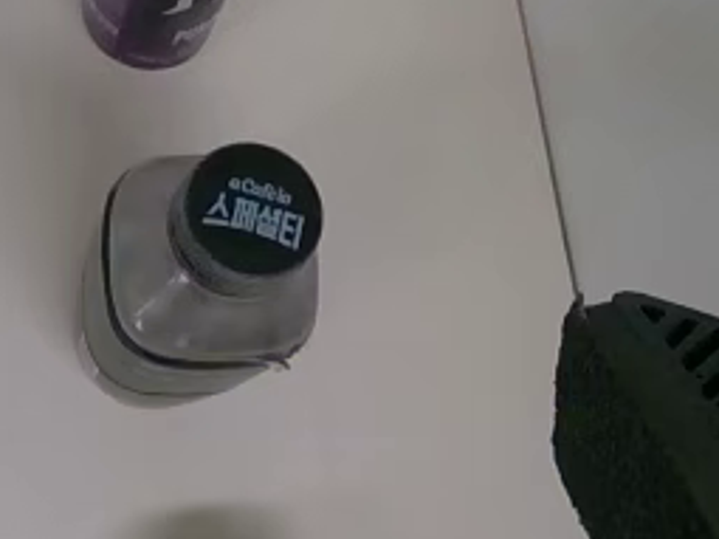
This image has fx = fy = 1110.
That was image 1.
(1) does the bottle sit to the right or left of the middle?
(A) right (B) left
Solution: (B)
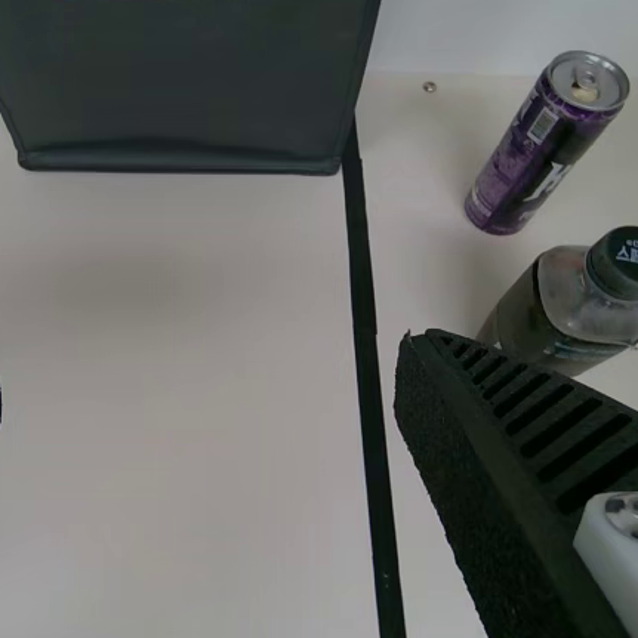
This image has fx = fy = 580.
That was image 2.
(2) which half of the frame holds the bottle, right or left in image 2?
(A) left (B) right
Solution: (B)
